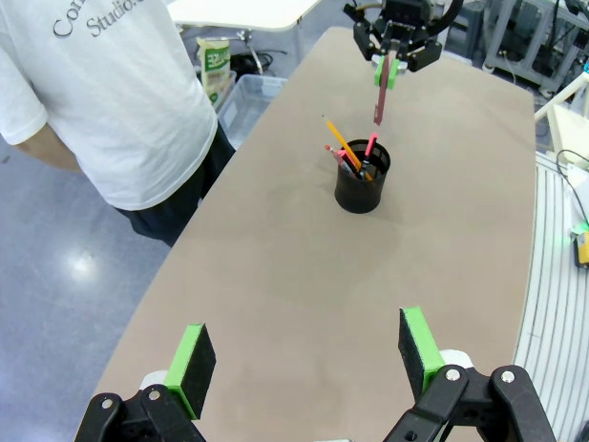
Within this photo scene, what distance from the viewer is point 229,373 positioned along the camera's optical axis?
1.553 feet

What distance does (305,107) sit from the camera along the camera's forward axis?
71.9 centimetres

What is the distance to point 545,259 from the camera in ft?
2.175

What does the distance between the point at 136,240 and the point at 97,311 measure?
0.424 metres

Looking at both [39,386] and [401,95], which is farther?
[39,386]

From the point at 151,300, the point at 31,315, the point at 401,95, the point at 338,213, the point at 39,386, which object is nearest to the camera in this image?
the point at 151,300

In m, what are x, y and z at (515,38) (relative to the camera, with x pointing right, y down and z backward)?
(1.648, -1.381, -1.966)

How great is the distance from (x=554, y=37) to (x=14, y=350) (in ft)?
12.759

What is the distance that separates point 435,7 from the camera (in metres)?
0.435

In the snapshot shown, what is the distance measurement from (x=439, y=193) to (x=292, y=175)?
277 mm

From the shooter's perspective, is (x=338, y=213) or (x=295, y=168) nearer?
(x=338, y=213)

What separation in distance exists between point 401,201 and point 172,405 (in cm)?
56.7

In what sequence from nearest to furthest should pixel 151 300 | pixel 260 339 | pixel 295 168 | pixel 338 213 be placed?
pixel 260 339 < pixel 151 300 < pixel 338 213 < pixel 295 168

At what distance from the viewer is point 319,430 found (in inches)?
16.87

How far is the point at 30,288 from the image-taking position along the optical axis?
1.556 meters

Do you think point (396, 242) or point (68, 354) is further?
point (68, 354)

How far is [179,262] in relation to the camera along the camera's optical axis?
563 millimetres

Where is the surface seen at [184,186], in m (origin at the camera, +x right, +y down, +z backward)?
(-0.269, -0.085, -0.817)

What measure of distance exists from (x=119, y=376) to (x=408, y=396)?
45.0 cm

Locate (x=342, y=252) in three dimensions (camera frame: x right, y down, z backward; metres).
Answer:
(0.078, 0.051, -0.559)

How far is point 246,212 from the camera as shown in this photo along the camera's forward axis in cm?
60.2

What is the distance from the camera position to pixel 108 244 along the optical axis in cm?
166.1

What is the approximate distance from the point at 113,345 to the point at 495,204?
161.3 centimetres
